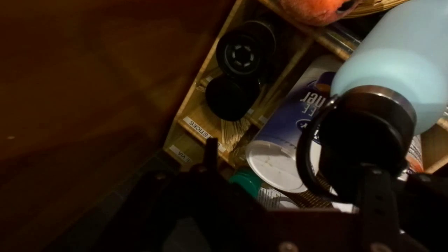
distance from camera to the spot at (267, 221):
7.9 cm
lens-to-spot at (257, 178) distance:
33.0 cm
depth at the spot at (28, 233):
27.1 cm
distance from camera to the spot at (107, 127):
26.5 cm
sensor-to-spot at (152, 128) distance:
38.3 cm
